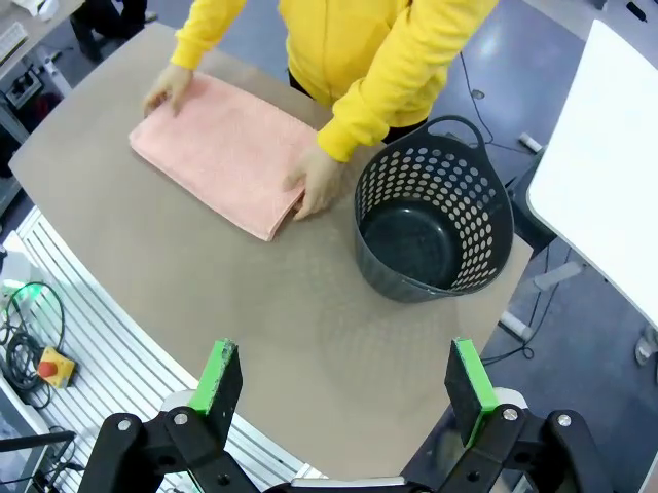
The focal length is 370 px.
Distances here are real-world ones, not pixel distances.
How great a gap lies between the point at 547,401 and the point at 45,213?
201.6 cm

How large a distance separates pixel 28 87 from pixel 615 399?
4.083 metres

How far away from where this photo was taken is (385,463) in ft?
1.885

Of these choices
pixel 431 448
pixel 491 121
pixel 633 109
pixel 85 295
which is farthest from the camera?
pixel 491 121

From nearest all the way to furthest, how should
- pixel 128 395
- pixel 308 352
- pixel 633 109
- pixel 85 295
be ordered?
pixel 308 352 → pixel 128 395 → pixel 85 295 → pixel 633 109

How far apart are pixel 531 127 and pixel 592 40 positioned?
94.0cm

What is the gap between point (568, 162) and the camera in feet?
2.594

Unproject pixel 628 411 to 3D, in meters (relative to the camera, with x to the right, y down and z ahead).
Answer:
(1.643, 0.872, 1.431)

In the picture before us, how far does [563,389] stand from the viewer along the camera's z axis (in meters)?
1.470

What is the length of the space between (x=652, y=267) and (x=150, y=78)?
4.603 ft

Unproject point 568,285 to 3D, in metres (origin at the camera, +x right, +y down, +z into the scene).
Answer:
(1.209, 0.162, 1.623)

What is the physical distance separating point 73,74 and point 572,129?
8.923 feet

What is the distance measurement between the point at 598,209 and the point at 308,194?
72.1cm

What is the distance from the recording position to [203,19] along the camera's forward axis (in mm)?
615

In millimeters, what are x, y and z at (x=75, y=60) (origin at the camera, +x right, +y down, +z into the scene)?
(-1764, -1338, 1882)

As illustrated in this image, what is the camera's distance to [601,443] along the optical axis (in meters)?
1.379

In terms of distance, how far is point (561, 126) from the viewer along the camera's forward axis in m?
0.826

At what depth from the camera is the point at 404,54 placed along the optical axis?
19.57 inches

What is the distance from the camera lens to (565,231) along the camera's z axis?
737mm

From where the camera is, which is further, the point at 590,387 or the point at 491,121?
the point at 491,121

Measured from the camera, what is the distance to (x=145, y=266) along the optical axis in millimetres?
658

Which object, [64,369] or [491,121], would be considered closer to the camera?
[64,369]
